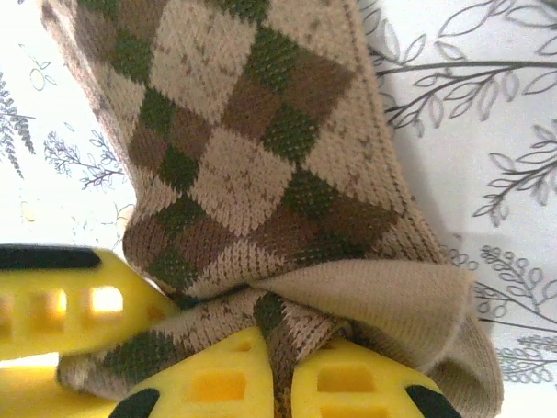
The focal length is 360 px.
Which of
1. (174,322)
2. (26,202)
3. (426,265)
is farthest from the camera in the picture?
(26,202)

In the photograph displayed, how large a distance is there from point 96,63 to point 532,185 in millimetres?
114

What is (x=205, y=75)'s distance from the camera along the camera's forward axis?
0.280 feet

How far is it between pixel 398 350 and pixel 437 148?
0.042 m

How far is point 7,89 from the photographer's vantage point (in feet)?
0.470

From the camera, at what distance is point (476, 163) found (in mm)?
73

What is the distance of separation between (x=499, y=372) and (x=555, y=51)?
0.067 meters

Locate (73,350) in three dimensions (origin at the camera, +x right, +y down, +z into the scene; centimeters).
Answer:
(-5.1, 3.5, 8.8)

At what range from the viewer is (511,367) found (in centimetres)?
8.3

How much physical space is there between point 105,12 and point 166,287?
0.250 feet

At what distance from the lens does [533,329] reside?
7.8 centimetres

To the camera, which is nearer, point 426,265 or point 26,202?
point 426,265

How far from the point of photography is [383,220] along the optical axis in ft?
0.246

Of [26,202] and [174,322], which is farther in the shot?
[26,202]

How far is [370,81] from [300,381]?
0.191ft

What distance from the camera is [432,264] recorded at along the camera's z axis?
0.069 metres

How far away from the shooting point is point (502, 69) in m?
0.066

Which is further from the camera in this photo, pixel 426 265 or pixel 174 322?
pixel 174 322

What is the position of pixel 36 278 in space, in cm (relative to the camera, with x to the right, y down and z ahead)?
(-5.6, 1.6, 8.2)

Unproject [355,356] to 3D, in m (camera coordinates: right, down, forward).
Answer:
(0.016, 0.030, 0.073)

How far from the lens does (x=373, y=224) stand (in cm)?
7.6

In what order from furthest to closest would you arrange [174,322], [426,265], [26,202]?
[26,202], [174,322], [426,265]
